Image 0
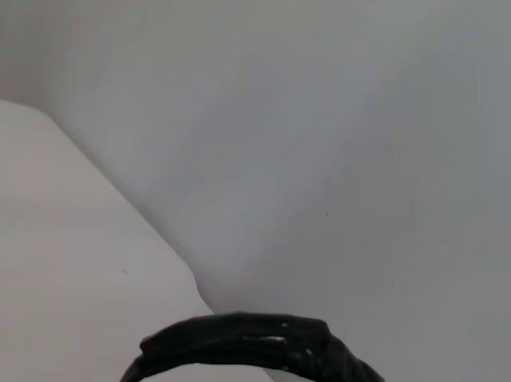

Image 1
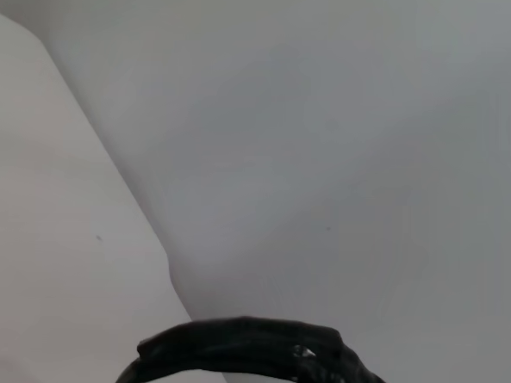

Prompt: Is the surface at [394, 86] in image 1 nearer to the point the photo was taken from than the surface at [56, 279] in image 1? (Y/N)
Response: N

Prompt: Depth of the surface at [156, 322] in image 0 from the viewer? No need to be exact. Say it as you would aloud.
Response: Forty-six centimetres

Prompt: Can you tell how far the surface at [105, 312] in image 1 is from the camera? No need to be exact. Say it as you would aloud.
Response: Forty-two centimetres

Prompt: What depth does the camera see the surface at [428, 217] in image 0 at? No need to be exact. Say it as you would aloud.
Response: Forty-four centimetres

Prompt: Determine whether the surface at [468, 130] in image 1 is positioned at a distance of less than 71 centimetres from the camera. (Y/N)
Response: Y

